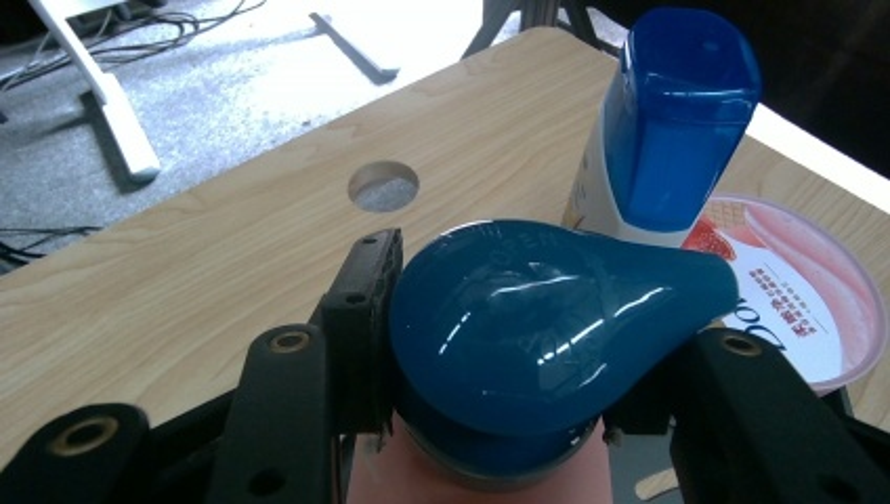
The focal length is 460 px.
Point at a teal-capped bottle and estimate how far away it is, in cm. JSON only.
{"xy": [544, 326], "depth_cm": 7.2}
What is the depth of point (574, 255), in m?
0.079
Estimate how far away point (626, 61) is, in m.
0.121
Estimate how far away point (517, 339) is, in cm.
7.1
